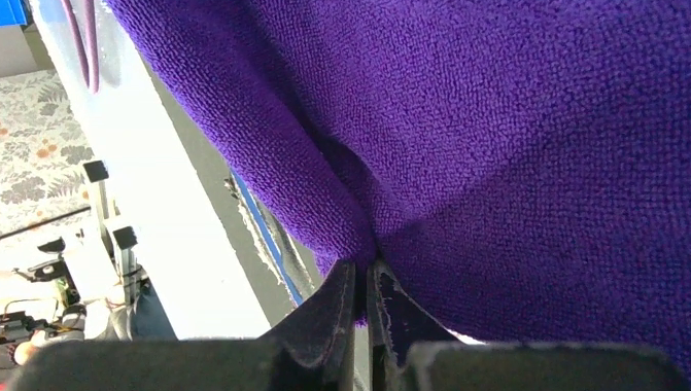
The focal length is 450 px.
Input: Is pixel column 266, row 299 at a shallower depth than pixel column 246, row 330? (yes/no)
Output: Yes.
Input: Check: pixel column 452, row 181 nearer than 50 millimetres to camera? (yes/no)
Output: No.
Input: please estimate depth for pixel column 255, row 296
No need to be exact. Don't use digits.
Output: Two hundred eighty-four millimetres.
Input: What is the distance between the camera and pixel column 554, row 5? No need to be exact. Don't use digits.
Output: Seventy-six millimetres.
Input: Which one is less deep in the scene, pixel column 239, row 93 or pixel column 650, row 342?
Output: Pixel column 650, row 342.
